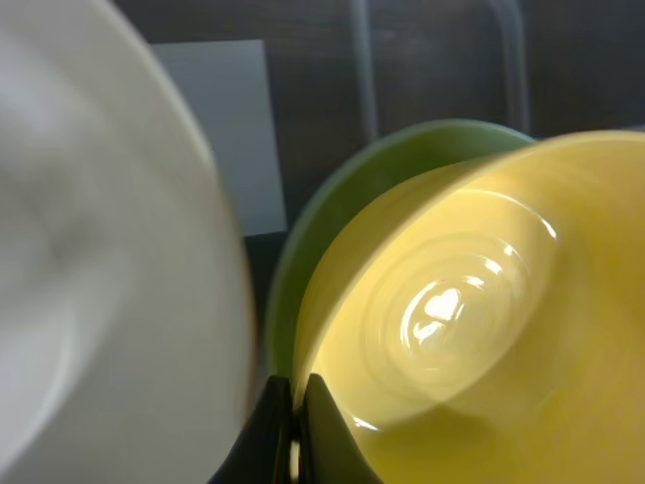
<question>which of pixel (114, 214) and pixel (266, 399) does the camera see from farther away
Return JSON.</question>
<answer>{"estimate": "pixel (114, 214)"}</answer>
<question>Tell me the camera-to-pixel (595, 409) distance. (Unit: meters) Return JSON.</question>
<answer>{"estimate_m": 0.141}</answer>
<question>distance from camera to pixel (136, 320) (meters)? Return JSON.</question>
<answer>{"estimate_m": 0.131}</answer>
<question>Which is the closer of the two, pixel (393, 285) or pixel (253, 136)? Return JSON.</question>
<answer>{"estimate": "pixel (393, 285)"}</answer>
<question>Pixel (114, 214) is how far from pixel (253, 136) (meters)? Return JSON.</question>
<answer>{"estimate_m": 0.060}</answer>
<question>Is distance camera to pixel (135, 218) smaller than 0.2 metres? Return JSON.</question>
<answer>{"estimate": true}</answer>
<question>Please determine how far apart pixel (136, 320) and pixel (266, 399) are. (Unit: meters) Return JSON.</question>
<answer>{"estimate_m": 0.070}</answer>
